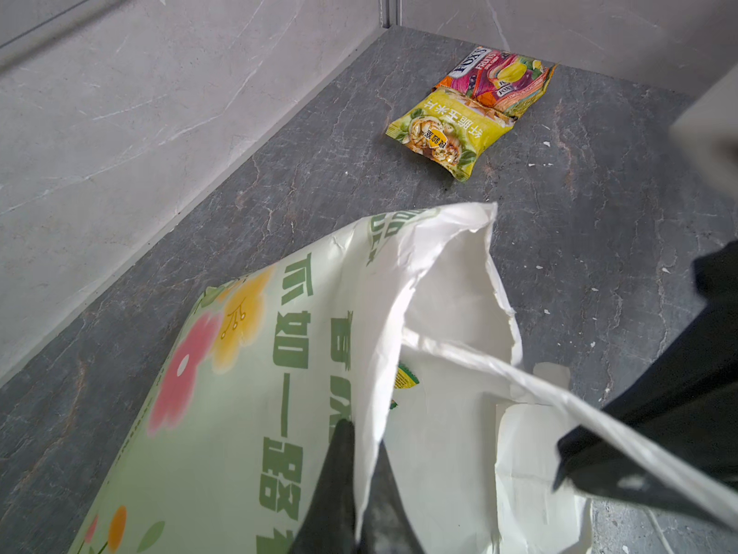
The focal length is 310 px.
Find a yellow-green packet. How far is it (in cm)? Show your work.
Pixel: (448, 129)
Edges: (430, 158), (468, 98)
Size in pixels = sqrt((468 - 430)^2 + (158 - 98)^2) = 71 px
Real size ≈ 9.8 cm
Distance from the camera = focal length * real size / size in pixels = 310 * 9.8 / 71 = 42.8 cm
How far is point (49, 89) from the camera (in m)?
0.32
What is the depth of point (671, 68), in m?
0.49
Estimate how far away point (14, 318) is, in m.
0.37
